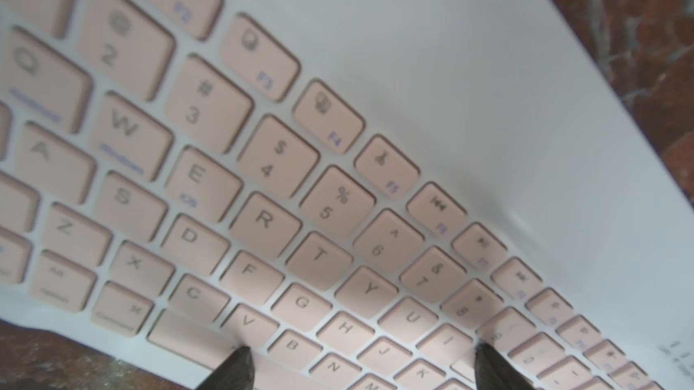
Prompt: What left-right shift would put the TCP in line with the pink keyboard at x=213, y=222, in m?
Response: Estimate: 0.039 meters left.

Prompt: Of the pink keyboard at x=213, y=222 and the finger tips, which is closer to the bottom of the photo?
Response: The finger tips are nearer the bottom of the photo than the pink keyboard at x=213, y=222.

